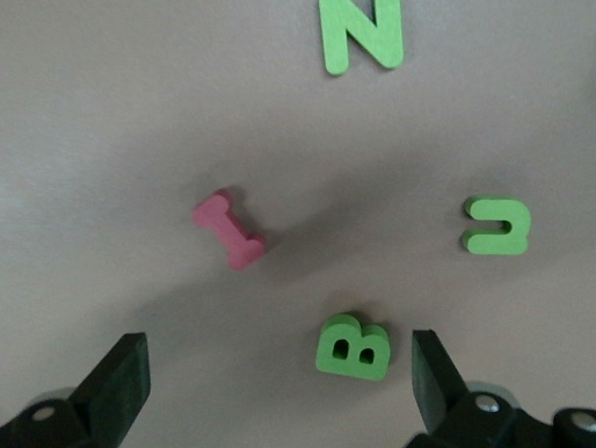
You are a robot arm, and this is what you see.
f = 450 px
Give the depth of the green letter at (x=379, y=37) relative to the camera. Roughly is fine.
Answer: roughly 165 mm
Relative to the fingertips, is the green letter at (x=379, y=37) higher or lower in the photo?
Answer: higher
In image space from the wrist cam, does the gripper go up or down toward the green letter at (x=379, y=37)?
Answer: up
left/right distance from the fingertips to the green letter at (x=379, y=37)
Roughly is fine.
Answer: 36 mm to the right
